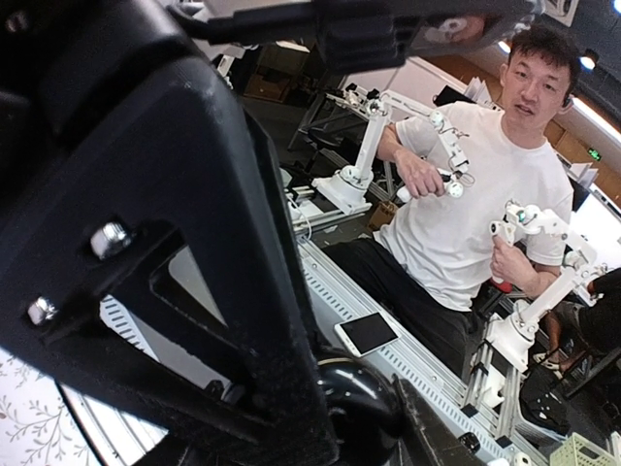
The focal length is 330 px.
need distance point (307, 233) to point (351, 440)
Report lengths in centimeters. Answer in a sentence.
Answer:
I get 70.4 cm.
Give me the depth of point (307, 233). Report lengths in centimeters. Answer in a sentence.
Answer:
The depth is 77.8 cm.
From where the camera is, is point (287, 96) the more distant one compared to point (502, 365)?
Answer:
Yes.
farther from camera: point (293, 65) or point (351, 440)? Answer in a sentence.
Answer:
Point (293, 65) is further away.
Tell me the distance between point (293, 65) and point (287, 96). Report lengths in centimeters. Tell me briefly.
Answer:
About 48.6 cm.
camera to point (376, 357) longer than camera to point (294, 90)?
Answer:
No.
Next, the distance between point (294, 90) and point (376, 357). Report lengths in centimeters. Tell me briefly.
Answer:
Just about 471.2 cm.
